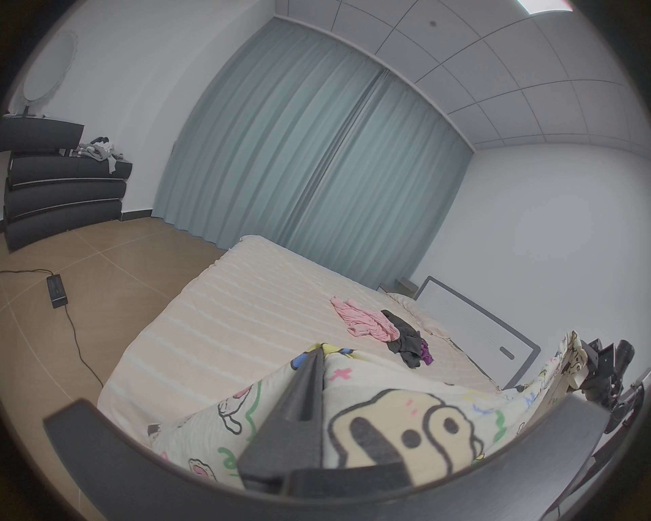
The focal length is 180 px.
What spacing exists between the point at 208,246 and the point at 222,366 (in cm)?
177.2

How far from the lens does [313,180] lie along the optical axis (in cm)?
170.1

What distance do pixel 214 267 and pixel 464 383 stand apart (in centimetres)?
152.5

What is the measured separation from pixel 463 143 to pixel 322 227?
7.946 ft

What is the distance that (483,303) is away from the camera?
125.8 cm

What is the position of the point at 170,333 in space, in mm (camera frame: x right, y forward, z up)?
(-360, 309, -171)

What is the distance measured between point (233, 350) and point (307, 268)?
3.258 ft

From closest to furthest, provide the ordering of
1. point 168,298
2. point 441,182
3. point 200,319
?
point 200,319 → point 168,298 → point 441,182

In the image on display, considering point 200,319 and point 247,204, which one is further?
point 247,204

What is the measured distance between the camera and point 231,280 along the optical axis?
0.668 m

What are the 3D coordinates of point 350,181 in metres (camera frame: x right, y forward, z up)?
(0.271, 1.751, 0.838)

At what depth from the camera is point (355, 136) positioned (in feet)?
5.282

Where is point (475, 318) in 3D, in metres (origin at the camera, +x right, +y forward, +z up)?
(1.383, 1.251, -0.532)

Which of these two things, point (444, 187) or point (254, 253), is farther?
point (444, 187)

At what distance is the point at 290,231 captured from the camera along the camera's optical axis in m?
1.823

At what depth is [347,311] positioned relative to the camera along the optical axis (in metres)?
0.886

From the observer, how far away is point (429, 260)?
2130mm

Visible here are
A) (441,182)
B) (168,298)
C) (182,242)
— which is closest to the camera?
(168,298)

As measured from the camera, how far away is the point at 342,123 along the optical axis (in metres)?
1.548

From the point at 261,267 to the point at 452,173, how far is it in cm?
262.9

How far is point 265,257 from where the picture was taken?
3.648 feet

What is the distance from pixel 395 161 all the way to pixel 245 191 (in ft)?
5.524

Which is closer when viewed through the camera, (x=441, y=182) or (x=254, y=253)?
(x=254, y=253)
